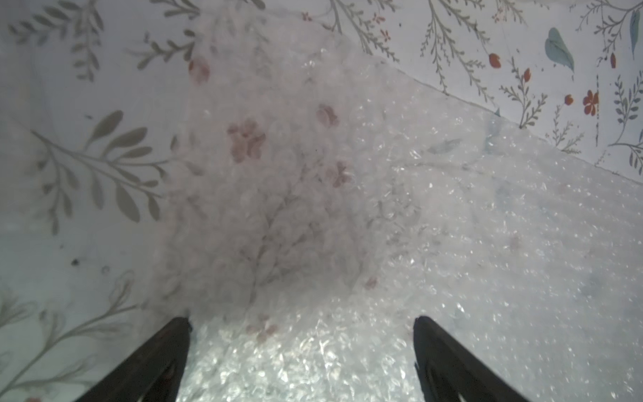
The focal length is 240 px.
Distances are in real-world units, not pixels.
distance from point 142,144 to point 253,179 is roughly 1.7 in
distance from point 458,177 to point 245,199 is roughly 4.3 in
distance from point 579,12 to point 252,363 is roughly 10.2 in
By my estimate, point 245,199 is 3.9 in from the camera.
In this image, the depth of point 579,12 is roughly 5.8 in.
